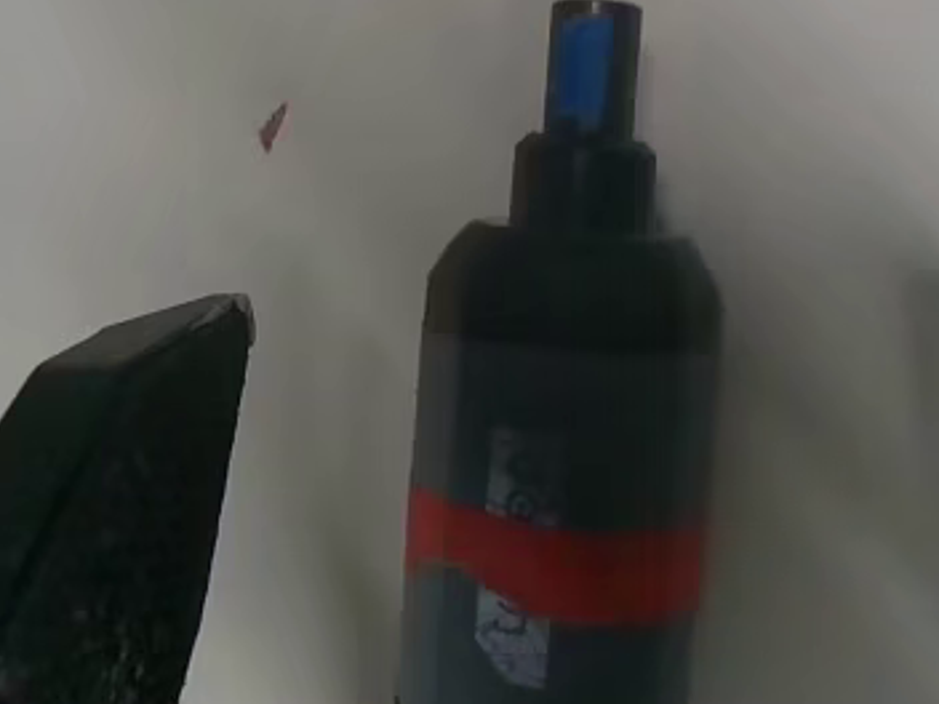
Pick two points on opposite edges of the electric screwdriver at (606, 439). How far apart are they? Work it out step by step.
True size: about 3.3 cm
Endpoints: (415, 425), (713, 447)
Size in the image = sqrt((713 - 415)^2 + (447 - 425)^2) = 299 px
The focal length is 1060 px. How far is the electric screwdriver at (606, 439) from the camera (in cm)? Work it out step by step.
Depth = focal length * true size / size in the image = 1060 * 3.3 / 299 = 11.7 cm
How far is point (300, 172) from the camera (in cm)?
14.4
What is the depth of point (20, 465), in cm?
6.6
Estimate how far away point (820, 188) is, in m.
0.124
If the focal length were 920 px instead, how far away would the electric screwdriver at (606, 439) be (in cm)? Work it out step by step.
Depth = focal length * true size / size in the image = 920 * 3.3 / 299 = 10.2 cm
